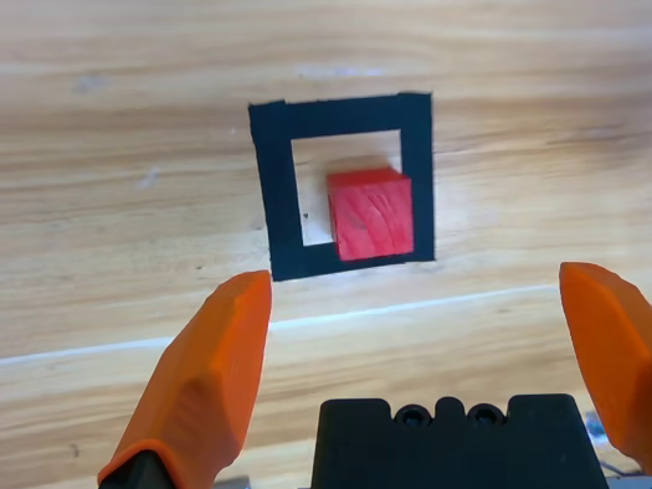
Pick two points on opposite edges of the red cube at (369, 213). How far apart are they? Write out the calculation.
Actual size ≈ 4.3 cm
Endpoints: (330, 218), (411, 208)
Apparent size = √((411 − 330)² + (218 − 208)²) = 82 px
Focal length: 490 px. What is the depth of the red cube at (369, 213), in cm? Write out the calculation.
Distance from the camera = focal length × actual size / apparent size = 490 × 4.3 / 82 = 25.7 cm
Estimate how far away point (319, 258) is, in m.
0.297
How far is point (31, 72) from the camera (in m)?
0.238
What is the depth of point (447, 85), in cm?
27.9
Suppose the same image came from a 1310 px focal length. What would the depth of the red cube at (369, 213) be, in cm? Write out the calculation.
Distance from the camera = focal length × actual size / apparent size = 1310 × 4.3 / 82 = 68.7 cm
